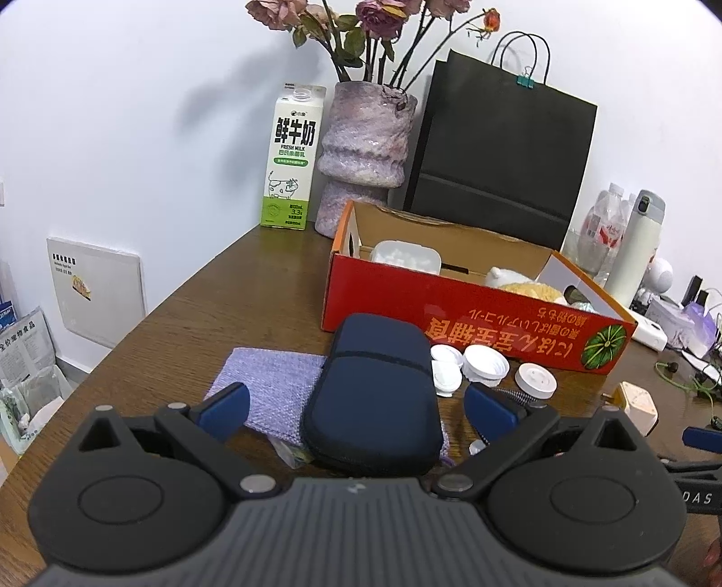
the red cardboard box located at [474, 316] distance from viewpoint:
0.267 m
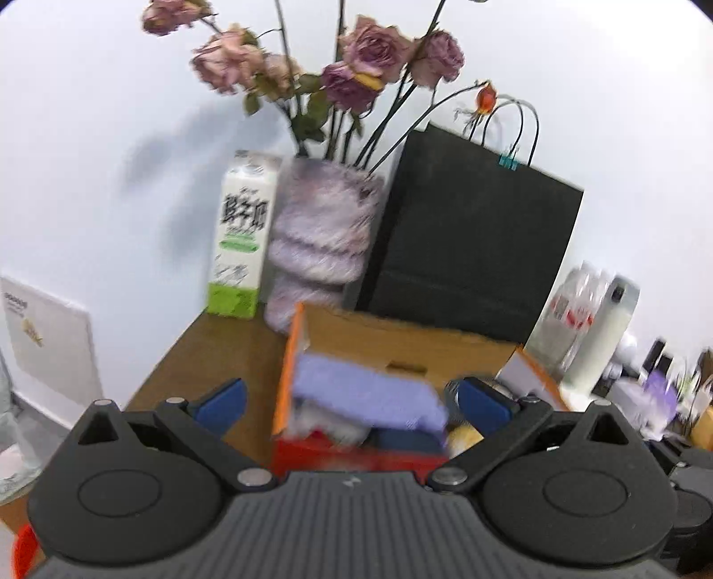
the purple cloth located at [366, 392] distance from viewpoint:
0.296 m
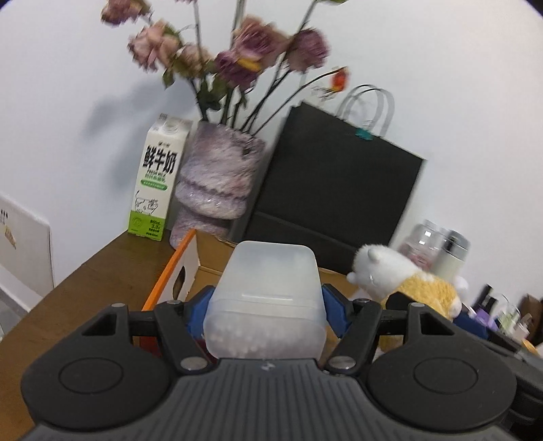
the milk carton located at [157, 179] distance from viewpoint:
0.417 m
